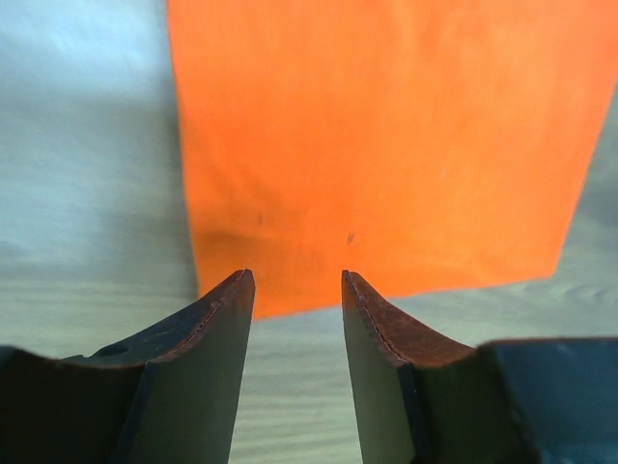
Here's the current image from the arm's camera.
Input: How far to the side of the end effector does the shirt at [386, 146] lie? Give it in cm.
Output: 4.5 centimeters right.
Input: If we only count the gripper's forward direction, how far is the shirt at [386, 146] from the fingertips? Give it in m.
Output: 0.078 meters.
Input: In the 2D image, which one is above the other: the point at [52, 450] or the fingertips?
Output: The fingertips.
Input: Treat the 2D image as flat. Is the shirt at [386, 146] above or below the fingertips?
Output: Above.
